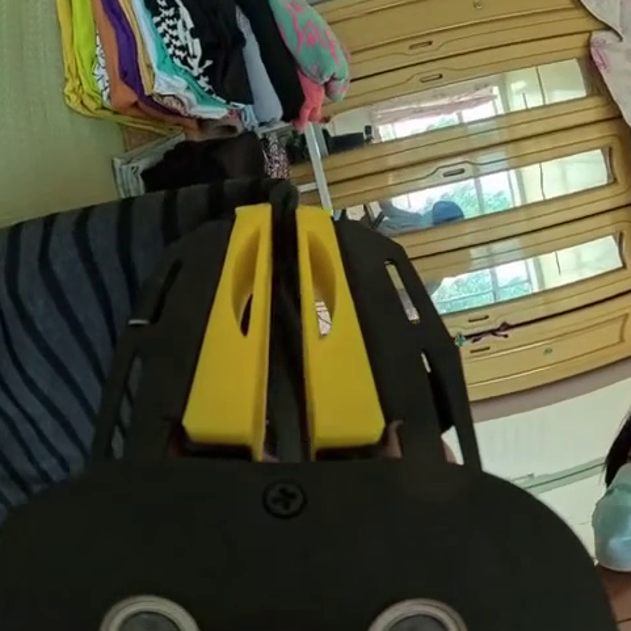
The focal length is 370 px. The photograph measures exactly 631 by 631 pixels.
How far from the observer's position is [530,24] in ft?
3.251

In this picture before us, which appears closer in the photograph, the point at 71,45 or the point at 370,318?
the point at 370,318

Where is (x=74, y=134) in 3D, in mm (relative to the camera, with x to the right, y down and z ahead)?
(-389, -271, 455)

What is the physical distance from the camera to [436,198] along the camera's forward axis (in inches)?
54.73

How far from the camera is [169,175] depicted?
55.5 cm

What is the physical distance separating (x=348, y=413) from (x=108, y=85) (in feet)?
2.084

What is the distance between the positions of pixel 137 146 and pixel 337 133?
92.7 centimetres

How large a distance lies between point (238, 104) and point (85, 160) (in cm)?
33.7

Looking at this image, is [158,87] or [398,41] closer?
[158,87]

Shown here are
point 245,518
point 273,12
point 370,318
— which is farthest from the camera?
point 273,12

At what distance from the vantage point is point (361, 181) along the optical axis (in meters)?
1.389

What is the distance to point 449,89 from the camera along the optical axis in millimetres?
1174

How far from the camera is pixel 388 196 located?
1404mm

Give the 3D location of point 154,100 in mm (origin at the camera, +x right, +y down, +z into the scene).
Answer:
(-268, -345, 494)

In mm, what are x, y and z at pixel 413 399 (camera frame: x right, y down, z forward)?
(20, 18, 75)

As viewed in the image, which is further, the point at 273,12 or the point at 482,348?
the point at 482,348

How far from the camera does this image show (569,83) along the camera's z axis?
42.19 inches

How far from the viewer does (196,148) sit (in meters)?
0.556

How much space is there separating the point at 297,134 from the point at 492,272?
0.991 m

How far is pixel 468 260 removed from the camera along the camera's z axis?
146.3 cm

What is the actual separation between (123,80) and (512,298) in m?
1.597

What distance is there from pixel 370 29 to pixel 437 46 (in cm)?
27.4

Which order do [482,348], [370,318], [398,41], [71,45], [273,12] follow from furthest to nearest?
[482,348] → [398,41] → [273,12] → [71,45] → [370,318]
